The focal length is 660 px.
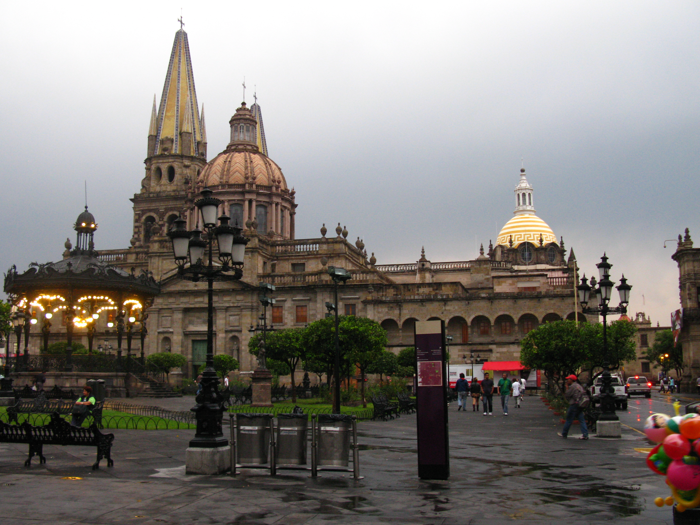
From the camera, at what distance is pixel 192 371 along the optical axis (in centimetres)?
5127

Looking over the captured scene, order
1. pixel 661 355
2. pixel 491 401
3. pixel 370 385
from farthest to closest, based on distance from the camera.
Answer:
1. pixel 661 355
2. pixel 370 385
3. pixel 491 401

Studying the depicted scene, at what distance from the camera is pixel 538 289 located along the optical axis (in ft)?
172

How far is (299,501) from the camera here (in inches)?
335

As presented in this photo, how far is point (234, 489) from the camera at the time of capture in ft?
30.5

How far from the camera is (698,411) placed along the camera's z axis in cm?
658

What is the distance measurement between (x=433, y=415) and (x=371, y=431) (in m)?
8.82

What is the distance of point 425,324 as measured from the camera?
10.1 metres

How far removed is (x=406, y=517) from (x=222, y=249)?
621 centimetres

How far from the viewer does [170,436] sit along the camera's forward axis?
15913mm

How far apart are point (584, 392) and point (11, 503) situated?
12995 millimetres

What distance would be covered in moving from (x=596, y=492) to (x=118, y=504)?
6.30 m

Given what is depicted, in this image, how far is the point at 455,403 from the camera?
1362 inches

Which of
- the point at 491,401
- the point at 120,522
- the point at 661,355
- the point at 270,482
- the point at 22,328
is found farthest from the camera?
the point at 661,355

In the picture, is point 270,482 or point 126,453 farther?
point 126,453

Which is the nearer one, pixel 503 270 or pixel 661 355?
pixel 503 270

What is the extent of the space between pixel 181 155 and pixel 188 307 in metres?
20.7

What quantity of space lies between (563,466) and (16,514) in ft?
28.1

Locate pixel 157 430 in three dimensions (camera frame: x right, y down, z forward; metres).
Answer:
(-5.04, 4.41, 17.41)

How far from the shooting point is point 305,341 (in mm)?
32609

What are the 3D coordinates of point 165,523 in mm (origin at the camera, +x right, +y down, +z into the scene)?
(-2043, 2897, 7362)

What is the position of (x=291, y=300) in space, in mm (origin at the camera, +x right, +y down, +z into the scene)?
(-4454, 2879, 50692)

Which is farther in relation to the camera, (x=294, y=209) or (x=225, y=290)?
(x=294, y=209)
